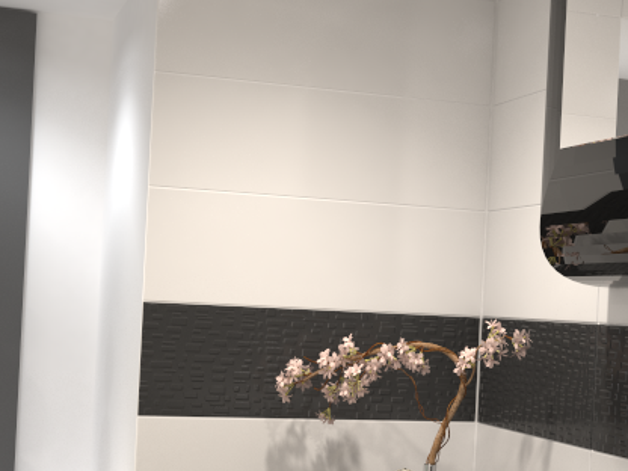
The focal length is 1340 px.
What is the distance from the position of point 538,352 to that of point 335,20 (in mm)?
991

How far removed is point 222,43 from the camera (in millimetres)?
3357

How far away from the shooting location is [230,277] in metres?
3.34

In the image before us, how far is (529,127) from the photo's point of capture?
10.9ft

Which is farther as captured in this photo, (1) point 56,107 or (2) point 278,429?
(1) point 56,107

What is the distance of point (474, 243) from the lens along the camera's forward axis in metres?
3.53

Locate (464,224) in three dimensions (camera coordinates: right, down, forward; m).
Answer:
(0.40, -0.03, 3.52)

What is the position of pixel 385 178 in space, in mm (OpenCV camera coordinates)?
(186, -145, 3463)

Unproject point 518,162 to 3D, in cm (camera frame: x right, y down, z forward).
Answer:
(52, -18, 337)

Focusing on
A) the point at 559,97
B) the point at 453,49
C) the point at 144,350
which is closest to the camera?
the point at 559,97

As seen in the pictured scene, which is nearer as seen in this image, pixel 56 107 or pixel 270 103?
pixel 270 103

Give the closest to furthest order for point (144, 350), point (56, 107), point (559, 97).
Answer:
point (559, 97) < point (144, 350) < point (56, 107)

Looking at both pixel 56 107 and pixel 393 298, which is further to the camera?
pixel 56 107

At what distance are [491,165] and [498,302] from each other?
0.37 m

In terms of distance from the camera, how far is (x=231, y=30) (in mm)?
3364

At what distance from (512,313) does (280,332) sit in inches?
23.1

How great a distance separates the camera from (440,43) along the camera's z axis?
352 centimetres

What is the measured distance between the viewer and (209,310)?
3323 mm

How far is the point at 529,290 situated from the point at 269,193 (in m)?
0.69

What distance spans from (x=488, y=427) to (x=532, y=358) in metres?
0.31

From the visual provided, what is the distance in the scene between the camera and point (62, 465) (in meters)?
4.04

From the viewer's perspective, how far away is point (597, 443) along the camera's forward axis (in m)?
2.87

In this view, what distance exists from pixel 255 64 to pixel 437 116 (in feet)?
1.63
